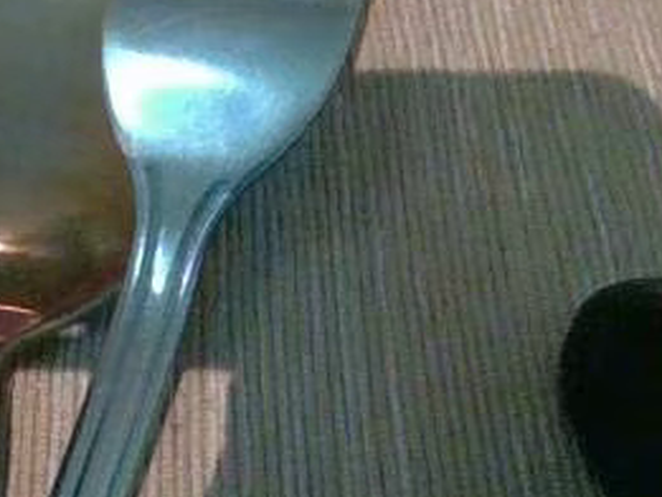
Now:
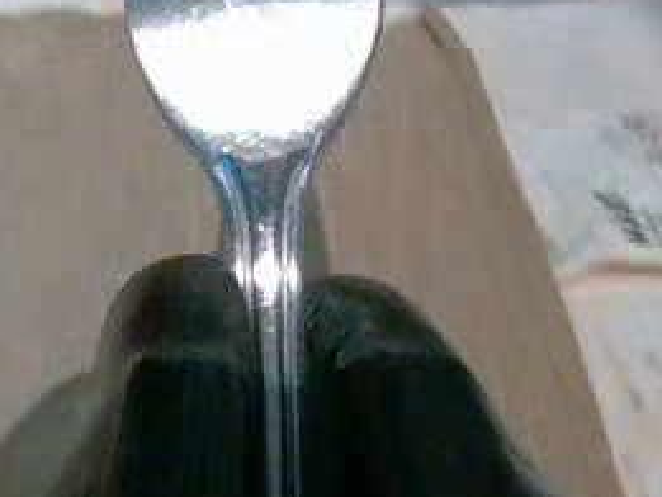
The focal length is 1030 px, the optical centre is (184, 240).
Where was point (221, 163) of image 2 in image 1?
moved
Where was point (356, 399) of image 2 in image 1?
on the gripper
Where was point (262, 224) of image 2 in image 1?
moved
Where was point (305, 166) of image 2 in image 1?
moved
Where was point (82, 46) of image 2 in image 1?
out of view
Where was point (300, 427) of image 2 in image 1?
on the gripper
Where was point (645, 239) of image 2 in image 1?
out of view
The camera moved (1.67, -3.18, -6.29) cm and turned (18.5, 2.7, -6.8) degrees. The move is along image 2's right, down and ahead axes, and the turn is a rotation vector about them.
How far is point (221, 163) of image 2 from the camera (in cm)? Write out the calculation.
In image 1: it moved, so can't triangulate
Depth by eye ≈ 10.6 cm
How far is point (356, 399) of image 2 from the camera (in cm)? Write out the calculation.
In image 1: it moves with the camera, so can't triangulate
Depth by eye ≈ 7.1 cm
